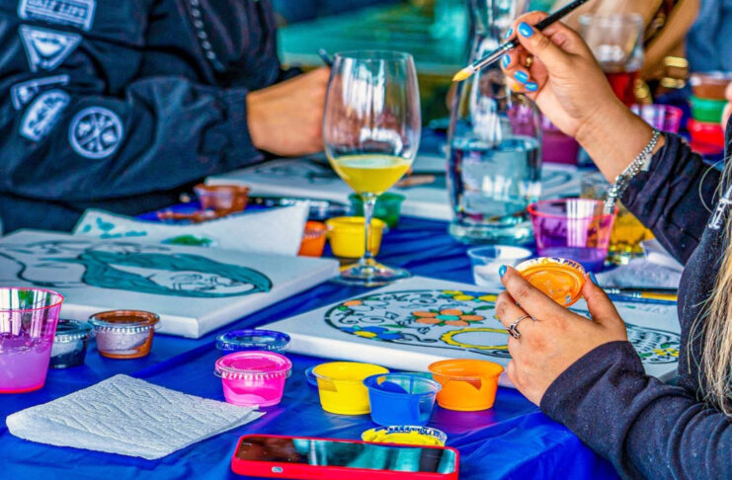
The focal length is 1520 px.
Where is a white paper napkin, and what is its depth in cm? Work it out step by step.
Position in the image: (128, 419)
Endpoints: (6, 421), (263, 413)
Span in pixels = √((263 − 6)² + (421 − 413)²) = 257 px
True span ≈ 15.6 cm
Distance = focal length × true span ÷ span in pixels = 1520 × 15.6 ÷ 257 = 92.3 cm
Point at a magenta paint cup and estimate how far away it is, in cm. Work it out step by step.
Position in the image: (573, 230)
Endpoints: (528, 212), (609, 242)
Span in pixels = √((609 − 528)² + (242 − 212)²) = 86 px
True span ≈ 7.0 cm
Distance = focal length × true span ÷ span in pixels = 1520 × 7.0 ÷ 86 = 123.7 cm
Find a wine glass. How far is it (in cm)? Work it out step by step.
Position in the image: (370, 137)
Endpoints: (368, 285), (372, 50)
Span in pixels = √((372 − 368)² + (285 − 50)²) = 235 px
True span ≈ 19.1 cm
Distance = focal length × true span ÷ span in pixels = 1520 × 19.1 ÷ 235 = 123.5 cm
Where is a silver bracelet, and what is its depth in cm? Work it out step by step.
Position in the image: (630, 173)
Endpoints: (605, 211), (660, 132)
Span in pixels = √((660 − 605)² + (211 − 132)²) = 96 px
True span ≈ 7.7 cm
Distance = focal length × true span ÷ span in pixels = 1520 × 7.7 ÷ 96 = 121.9 cm
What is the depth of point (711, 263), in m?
0.979
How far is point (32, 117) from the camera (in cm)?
156.1
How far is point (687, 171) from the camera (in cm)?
120.2
